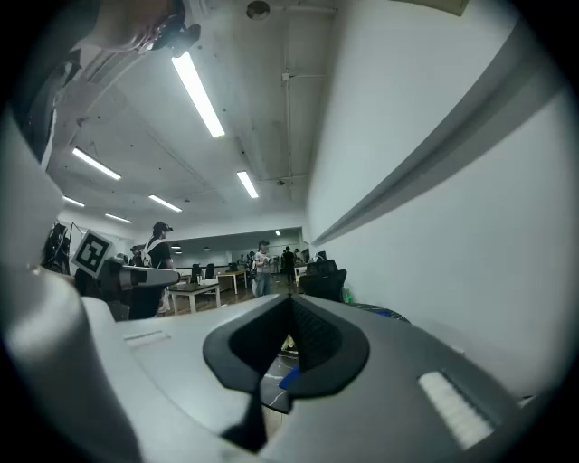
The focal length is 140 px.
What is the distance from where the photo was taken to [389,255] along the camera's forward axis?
978 millimetres

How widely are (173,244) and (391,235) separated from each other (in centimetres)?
693.8

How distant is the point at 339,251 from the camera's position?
2.224 meters

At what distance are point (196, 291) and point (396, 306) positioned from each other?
7.608ft

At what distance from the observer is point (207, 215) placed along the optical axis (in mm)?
4565

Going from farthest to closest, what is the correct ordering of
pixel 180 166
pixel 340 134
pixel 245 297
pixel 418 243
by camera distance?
pixel 245 297, pixel 180 166, pixel 340 134, pixel 418 243

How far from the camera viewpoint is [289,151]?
2500 millimetres

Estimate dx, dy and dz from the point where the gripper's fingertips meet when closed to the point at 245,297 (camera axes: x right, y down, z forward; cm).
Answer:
(-146.1, 213.8, 372.6)

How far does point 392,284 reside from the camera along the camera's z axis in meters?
0.939

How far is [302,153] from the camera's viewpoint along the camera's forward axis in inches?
103.52

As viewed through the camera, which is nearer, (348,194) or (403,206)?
(403,206)

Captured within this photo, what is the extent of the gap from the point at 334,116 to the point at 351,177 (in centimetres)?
79.8

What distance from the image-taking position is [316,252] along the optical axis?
13.084 feet

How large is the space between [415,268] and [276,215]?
168.71 inches

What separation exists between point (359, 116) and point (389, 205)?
75.4 cm

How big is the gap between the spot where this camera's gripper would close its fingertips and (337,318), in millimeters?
53

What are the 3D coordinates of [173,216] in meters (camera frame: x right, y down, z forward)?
(-4.678, -0.430, 4.315)

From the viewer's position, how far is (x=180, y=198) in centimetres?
356.4

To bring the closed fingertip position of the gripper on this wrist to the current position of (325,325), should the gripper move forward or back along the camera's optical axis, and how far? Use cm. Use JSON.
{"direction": "back", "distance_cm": 4.3}

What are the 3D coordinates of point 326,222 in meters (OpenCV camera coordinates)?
(0.566, -0.080, 2.276)

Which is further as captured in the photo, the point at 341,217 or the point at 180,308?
the point at 180,308

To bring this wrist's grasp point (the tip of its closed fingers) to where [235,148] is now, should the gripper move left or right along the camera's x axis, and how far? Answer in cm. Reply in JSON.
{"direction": "left", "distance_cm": 114.1}

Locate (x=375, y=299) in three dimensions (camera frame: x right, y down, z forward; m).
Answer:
(0.852, 0.743, 1.176)

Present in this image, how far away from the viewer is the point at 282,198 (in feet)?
15.090

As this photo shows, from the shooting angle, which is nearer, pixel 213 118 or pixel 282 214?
pixel 213 118

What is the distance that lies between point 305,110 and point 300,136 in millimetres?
518

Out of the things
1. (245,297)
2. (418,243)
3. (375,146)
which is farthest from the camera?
(245,297)
